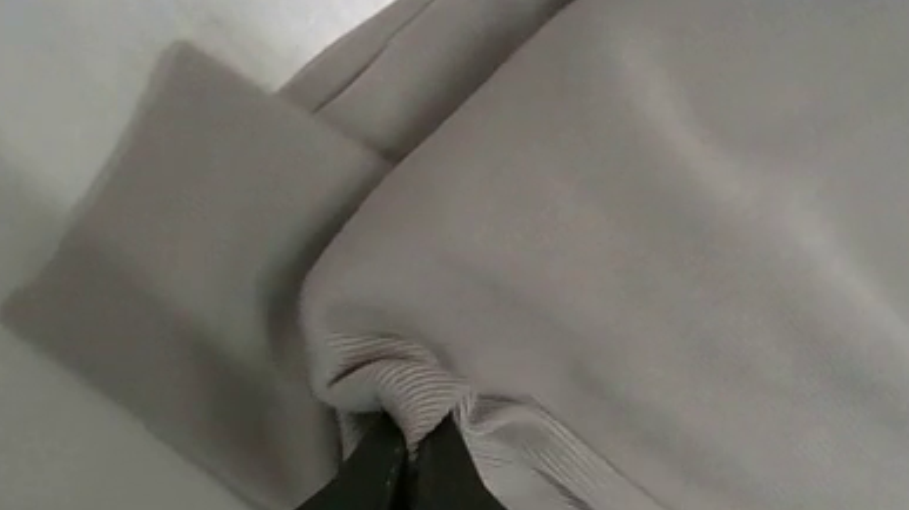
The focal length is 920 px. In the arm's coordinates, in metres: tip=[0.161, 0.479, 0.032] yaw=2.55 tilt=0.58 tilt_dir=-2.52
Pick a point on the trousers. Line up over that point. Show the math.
Trousers: at (785, 168)
Where the gripper would land: (405, 394)
Offset right in the image ≈ 0.067 m
Offset up in the image ≈ 0.038 m
Image right, in the arm's axes = (cos(yaw), sin(yaw)) = (cos(2.55), sin(2.55)) = (-0.830, 0.558)
Image up, in the arm's axes = (-sin(yaw), cos(yaw)) = (-0.558, -0.830)
Move = offset right × image right + offset up × image up = 0.067 × (-0.830, 0.558) + 0.038 × (-0.558, -0.830) = (-0.077, 0.006) m
Target = tip + move = (0.161, 0.479) + (-0.077, 0.006) = (0.084, 0.485) m
Distance to move = √((-0.077)² + 0.006²) = 0.077 m
Lined up before the move (within 0.02 m)? 0.077 ≥ 0.02, so no
